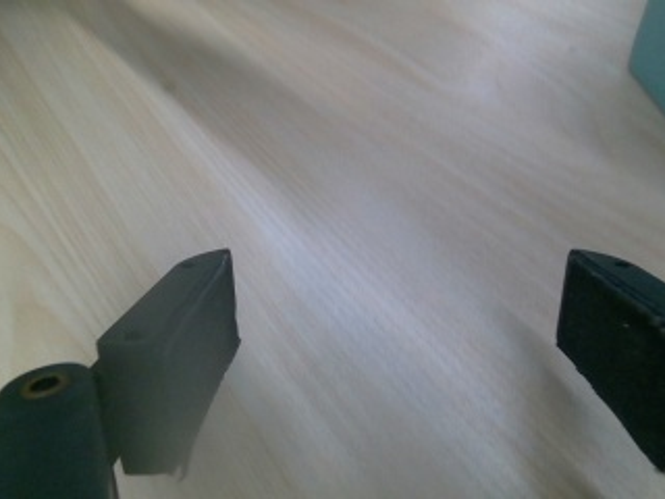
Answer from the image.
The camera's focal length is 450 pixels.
ok so point x=503, y=366 and point x=5, y=167, which one is further away from the camera in this shot Point x=5, y=167
ok so point x=94, y=67 and point x=389, y=281, which one is further away from the camera in this shot Point x=94, y=67
Work out whether point x=400, y=462 or point x=285, y=254 is the more distant one. Point x=285, y=254
